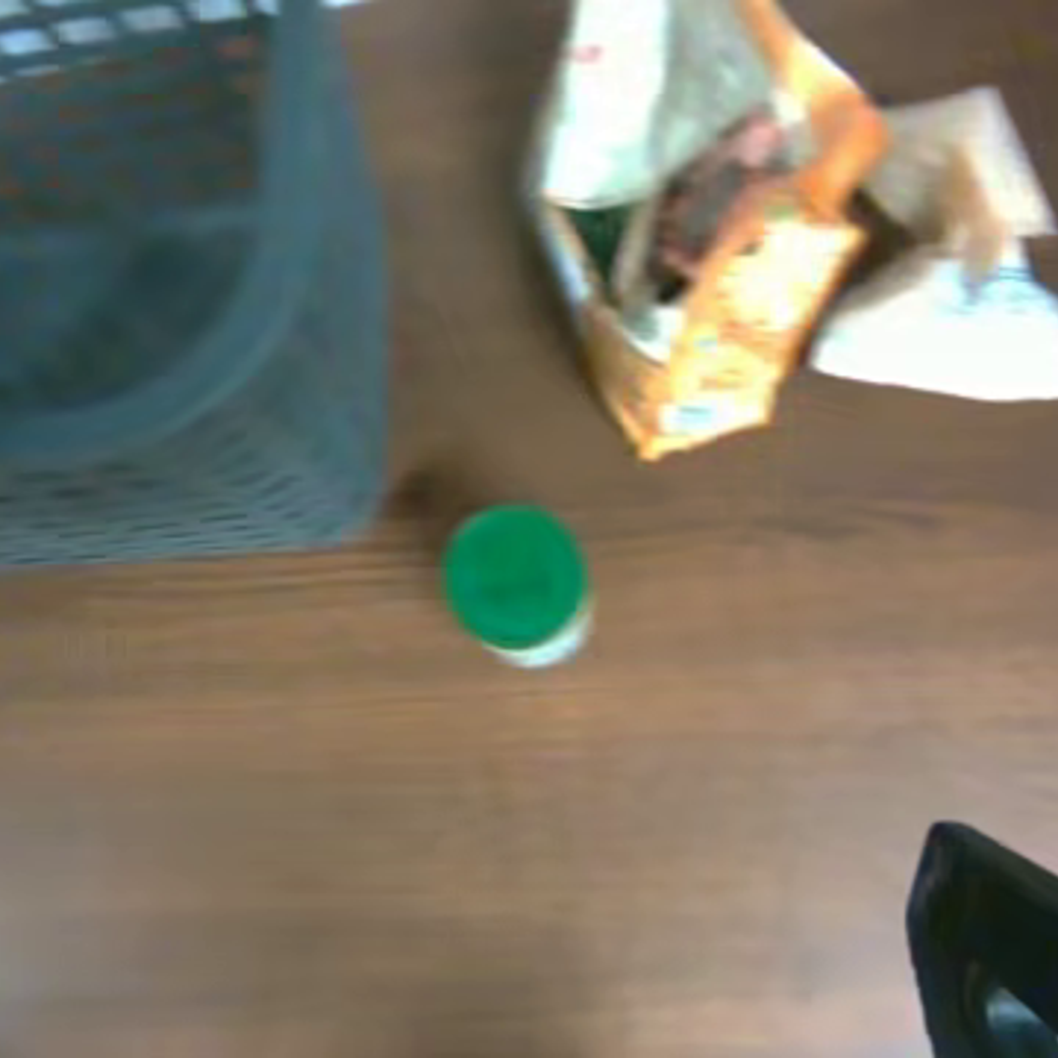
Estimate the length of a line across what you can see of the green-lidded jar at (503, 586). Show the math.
True span ≈ 6.5 cm
Endpoints: (448, 586), (589, 586)
Apparent span = 589 − 448 = 141 px
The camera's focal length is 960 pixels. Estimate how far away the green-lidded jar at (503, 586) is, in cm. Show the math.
Depth = focal length × true span / apparent span = 960 × 6.5 / 141 = 44.3 cm
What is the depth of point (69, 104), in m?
0.523
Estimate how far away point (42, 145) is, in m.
0.552
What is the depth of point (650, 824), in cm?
47.6
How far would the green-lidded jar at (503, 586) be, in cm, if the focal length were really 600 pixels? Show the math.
Depth = focal length × true span / apparent span = 600 × 6.5 / 141 = 27.7 cm
